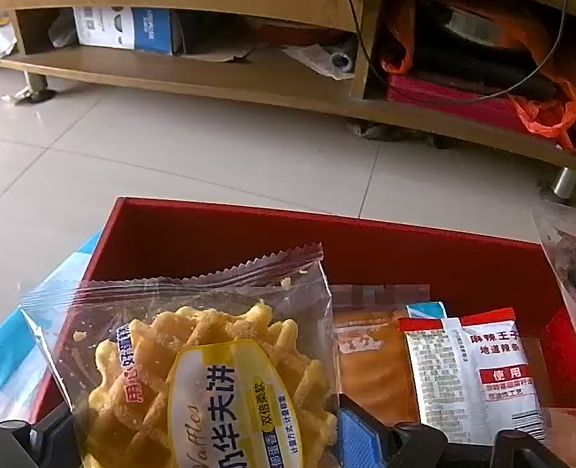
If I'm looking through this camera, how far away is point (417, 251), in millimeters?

243 mm

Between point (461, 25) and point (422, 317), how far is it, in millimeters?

618 mm

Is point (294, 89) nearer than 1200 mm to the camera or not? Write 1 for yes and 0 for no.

1

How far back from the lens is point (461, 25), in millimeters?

672 mm

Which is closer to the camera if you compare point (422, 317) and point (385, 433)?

point (385, 433)

